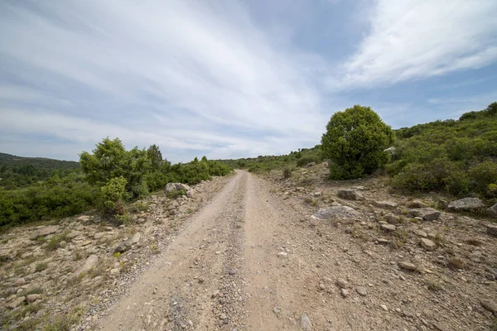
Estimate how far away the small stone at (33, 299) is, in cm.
406.6
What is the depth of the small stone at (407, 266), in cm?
376.2
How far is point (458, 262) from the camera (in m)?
3.587
